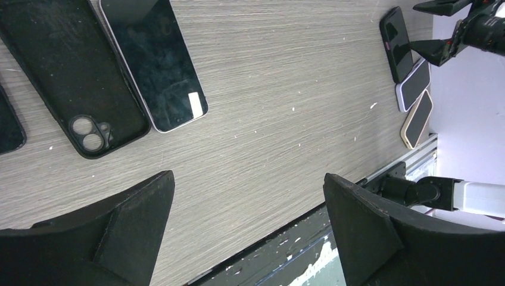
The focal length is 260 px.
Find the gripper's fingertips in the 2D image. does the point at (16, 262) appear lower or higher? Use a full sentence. The point at (16, 262) is lower in the 2D image.
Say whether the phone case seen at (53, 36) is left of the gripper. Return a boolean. True
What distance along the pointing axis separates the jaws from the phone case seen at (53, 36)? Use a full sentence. The gripper's remaining advance to be level with the phone case seen at (53, 36) is 13.9 cm.
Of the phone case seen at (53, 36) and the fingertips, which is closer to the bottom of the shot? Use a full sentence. The fingertips are closer to the bottom edge than the phone case seen at (53, 36).
